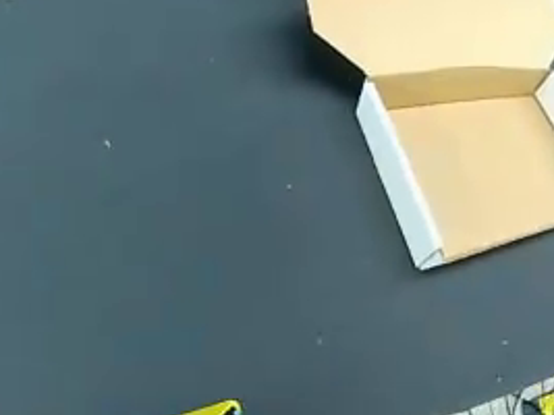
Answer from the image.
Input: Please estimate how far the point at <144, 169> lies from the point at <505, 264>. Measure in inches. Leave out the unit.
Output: 11.3
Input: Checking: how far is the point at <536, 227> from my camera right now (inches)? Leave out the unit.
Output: 12.1
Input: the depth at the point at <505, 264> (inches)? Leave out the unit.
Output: 11.8
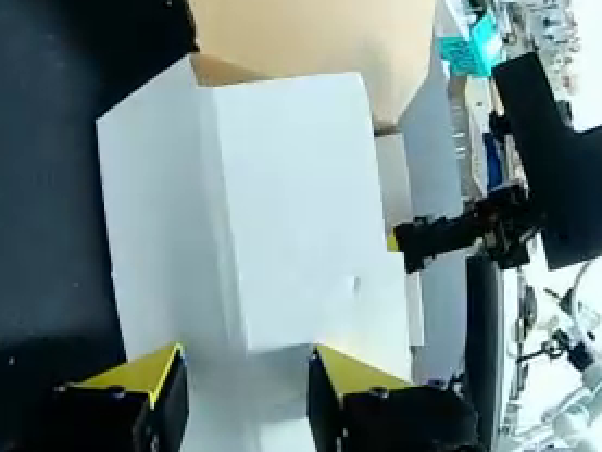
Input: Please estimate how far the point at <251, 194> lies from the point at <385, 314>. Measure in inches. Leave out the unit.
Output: 2.1
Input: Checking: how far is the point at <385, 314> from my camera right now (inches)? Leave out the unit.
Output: 5.1
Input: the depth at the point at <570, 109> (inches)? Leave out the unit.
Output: 155.7
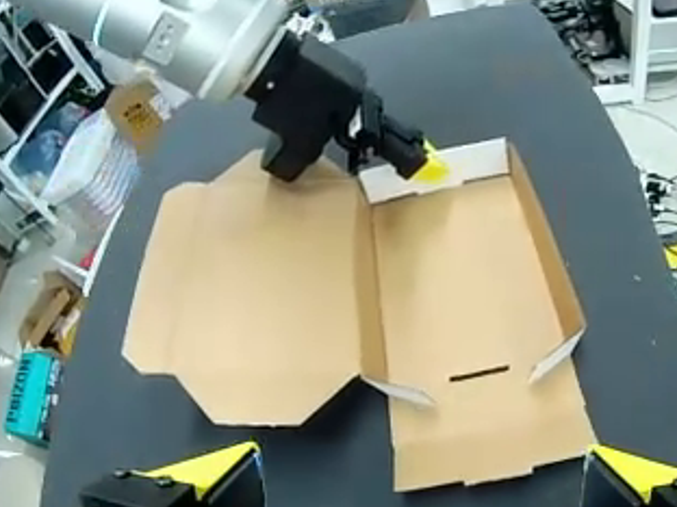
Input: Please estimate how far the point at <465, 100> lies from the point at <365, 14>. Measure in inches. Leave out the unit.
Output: 33.9
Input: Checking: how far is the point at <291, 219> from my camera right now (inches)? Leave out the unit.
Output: 15.2
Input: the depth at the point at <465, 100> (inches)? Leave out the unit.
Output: 19.9
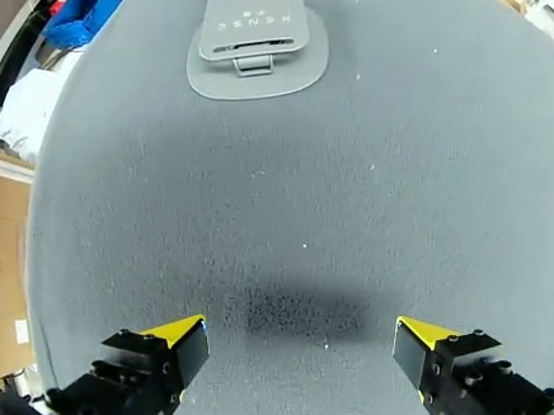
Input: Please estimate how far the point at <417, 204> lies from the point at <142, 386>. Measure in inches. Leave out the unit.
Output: 5.2
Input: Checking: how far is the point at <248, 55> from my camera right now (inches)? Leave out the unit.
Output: 4.6
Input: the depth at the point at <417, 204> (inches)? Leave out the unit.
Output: 4.6
